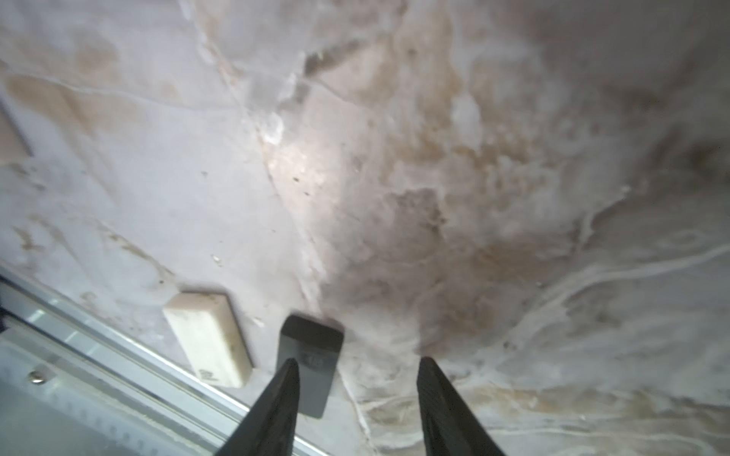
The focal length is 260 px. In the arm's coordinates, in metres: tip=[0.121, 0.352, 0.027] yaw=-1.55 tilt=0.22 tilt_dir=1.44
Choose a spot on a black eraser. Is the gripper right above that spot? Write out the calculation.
Black eraser: pixel (312, 352)
Spot straight below the gripper: (367, 345)
Offset right in the picture ≈ -0.021 m
Offset up in the picture ≈ 0.002 m
Picture right, in the arm's axes = (cos(yaw), sin(yaw)) = (cos(-1.55), sin(-1.55)) = (0.021, -1.000)
Picture up, in the arm's axes = (-sin(yaw), cos(yaw)) = (1.000, 0.021)
Move = offset right * picture right + offset up * picture up = -0.021 * (0.021, -1.000) + 0.002 * (1.000, 0.021) = (0.002, 0.021) m
Target = tip + move = (0.121, 0.352) + (0.002, 0.021) = (0.123, 0.373) m
Distance to move = sqrt(0.002^2 + 0.021^2) = 0.021 m
Lined up (within 0.02 m)? 0.021 >= 0.02, so no
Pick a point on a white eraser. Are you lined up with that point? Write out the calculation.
White eraser: pixel (209, 339)
Spot straight below the gripper: (367, 345)
Offset right in the picture ≈ -0.065 m
Offset up in the picture ≈ 0.000 m
Picture right, in the arm's axes = (cos(yaw), sin(yaw)) = (cos(-1.55), sin(-1.55)) = (0.021, -1.000)
Picture up, in the arm's axes = (-sin(yaw), cos(yaw)) = (1.000, 0.021)
Move = offset right * picture right + offset up * picture up = -0.065 * (0.021, -1.000) + 0.000 * (1.000, 0.021) = (-0.001, 0.065) m
Target = tip + move = (0.121, 0.352) + (-0.001, 0.065) = (0.120, 0.417) m
Distance to move = sqrt((-0.001)^2 + 0.065^2) = 0.065 m
Lined up (within 0.02 m)? 0.065 >= 0.02, so no
